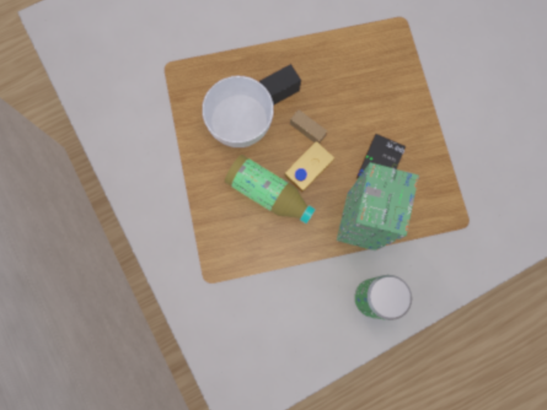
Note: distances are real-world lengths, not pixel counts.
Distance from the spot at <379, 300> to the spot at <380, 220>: 13.4cm
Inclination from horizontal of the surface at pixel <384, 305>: 0 deg
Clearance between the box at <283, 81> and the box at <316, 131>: 3.8cm
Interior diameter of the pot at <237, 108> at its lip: 11.8cm
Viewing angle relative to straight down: 11 deg
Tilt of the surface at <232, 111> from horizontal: 0 deg
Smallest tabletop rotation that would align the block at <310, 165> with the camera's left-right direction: 46 deg
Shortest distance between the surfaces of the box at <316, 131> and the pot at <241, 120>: 3.4cm
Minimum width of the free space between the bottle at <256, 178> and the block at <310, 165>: 0.8cm
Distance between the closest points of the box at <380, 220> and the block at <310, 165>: 5.8cm
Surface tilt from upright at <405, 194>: 90 deg
